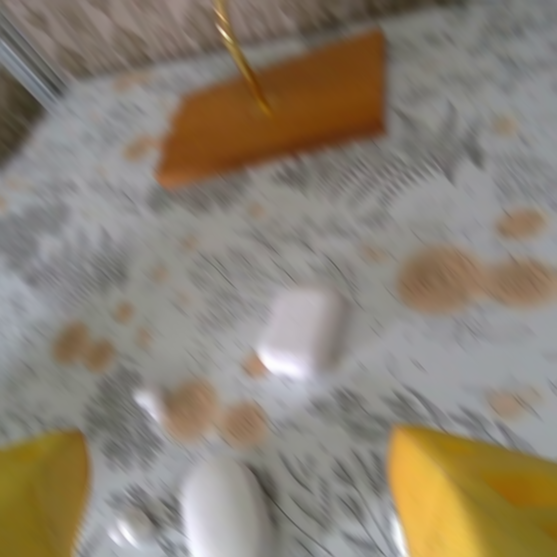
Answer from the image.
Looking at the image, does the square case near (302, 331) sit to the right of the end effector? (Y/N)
Y
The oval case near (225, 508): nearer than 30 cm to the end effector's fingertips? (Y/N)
Y
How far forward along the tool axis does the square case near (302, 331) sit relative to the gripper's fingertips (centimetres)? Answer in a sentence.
Ignoring sideways offset, the square case near (302, 331) is ahead of the fingertips along the tool axis by 15.6 cm.
